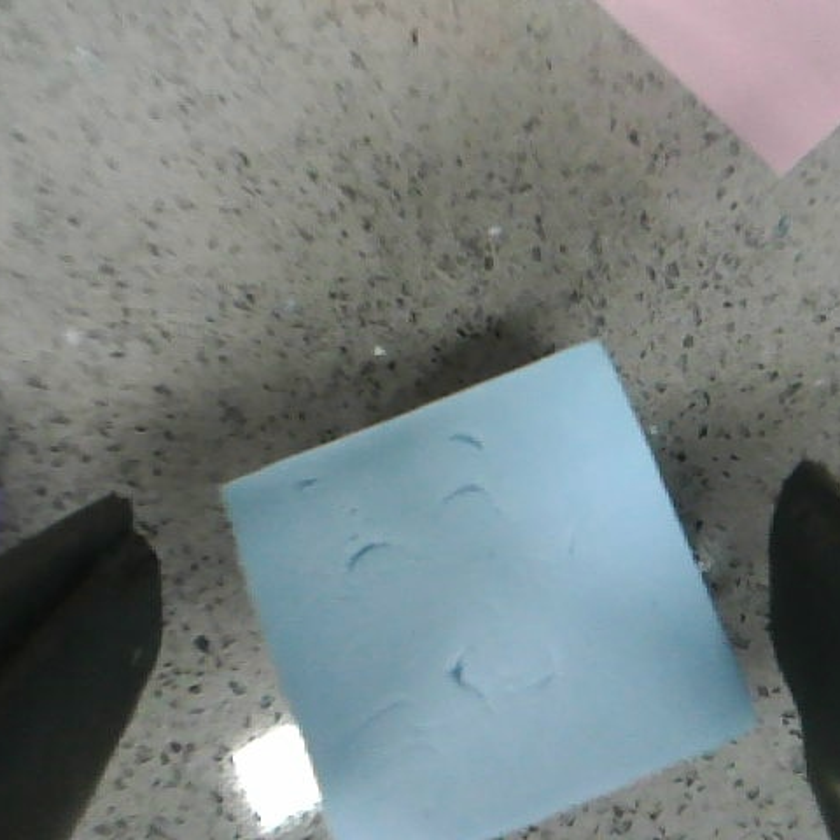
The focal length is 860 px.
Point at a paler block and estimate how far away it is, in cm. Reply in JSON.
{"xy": [485, 615], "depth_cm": 11.8}
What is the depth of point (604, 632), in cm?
11.8
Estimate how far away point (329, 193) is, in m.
0.185
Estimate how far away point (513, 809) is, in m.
0.116
